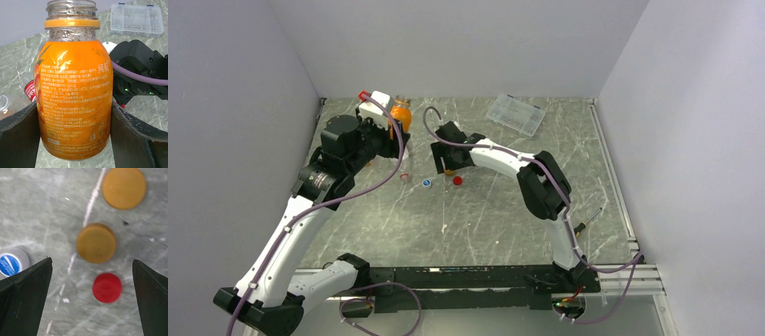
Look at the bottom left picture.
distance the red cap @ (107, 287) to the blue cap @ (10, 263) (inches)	4
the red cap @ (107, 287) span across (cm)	3
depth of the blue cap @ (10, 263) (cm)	18
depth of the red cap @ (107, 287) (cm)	18
